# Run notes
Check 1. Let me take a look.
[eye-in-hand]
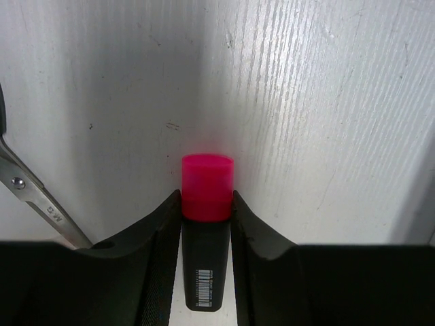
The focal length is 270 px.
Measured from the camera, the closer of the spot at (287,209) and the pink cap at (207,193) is the pink cap at (207,193).
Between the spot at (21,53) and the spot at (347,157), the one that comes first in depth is the spot at (21,53).
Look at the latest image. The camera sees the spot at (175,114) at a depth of 13.2 cm.
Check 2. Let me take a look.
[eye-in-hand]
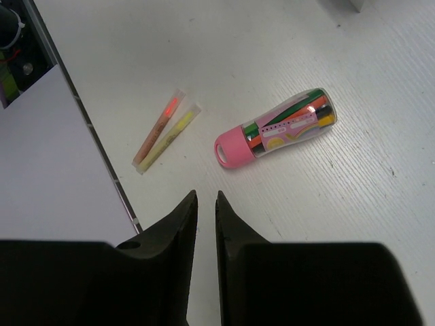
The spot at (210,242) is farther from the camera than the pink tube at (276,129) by 5.2 cm.
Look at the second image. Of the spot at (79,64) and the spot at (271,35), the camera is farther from the spot at (79,64).
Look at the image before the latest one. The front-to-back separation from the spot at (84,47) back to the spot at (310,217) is 3.7 cm.
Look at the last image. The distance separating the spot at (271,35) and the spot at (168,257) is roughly 33.2 cm.
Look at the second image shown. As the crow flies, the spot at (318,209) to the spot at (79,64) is 40.3 cm.
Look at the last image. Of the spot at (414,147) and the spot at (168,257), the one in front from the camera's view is the spot at (168,257).
